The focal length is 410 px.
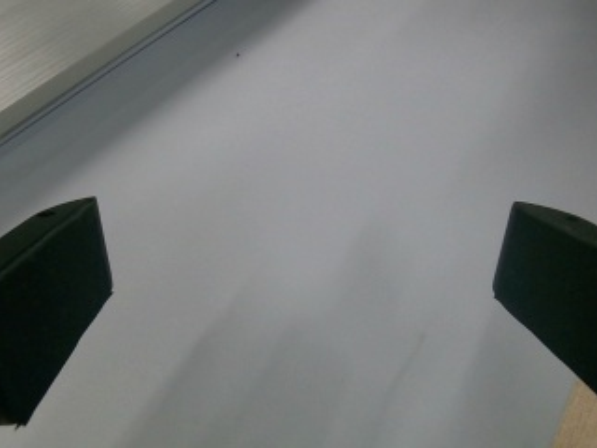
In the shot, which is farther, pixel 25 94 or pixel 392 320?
pixel 25 94

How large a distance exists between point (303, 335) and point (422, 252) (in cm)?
5.6

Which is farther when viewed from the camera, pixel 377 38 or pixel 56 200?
pixel 377 38

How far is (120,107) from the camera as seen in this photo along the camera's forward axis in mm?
193

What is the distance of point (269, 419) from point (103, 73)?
183 mm

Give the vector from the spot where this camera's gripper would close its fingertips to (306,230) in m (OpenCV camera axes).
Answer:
(0.000, 0.001, 0.048)

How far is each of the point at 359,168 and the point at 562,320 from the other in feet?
0.376

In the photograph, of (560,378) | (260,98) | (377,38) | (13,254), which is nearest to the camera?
(13,254)

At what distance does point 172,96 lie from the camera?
0.652 ft

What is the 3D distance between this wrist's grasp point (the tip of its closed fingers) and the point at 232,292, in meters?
0.048

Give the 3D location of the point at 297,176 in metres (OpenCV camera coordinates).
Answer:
(-0.001, -0.020, 0.174)

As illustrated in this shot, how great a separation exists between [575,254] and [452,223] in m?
0.097

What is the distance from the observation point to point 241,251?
15.4 centimetres

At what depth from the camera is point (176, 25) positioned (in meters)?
0.228

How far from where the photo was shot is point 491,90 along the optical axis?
20.7cm

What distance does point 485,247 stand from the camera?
159mm

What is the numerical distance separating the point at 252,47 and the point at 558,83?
0.159m

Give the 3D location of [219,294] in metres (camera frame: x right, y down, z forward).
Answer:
(-0.029, 0.025, 0.145)

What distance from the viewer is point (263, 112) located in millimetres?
194

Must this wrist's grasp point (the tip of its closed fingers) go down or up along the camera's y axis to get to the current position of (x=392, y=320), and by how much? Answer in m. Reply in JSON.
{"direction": "down", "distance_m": 0.031}

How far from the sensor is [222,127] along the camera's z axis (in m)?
0.188

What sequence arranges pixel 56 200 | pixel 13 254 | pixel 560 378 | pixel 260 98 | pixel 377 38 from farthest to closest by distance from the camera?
pixel 377 38 > pixel 260 98 > pixel 56 200 > pixel 560 378 > pixel 13 254

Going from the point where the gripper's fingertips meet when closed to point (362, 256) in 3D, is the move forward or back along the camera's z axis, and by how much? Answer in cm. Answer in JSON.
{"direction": "forward", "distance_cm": 4.3}

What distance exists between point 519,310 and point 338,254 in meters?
0.078

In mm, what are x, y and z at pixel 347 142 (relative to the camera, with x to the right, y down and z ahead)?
(22, -37, 186)

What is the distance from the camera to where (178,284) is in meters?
0.146
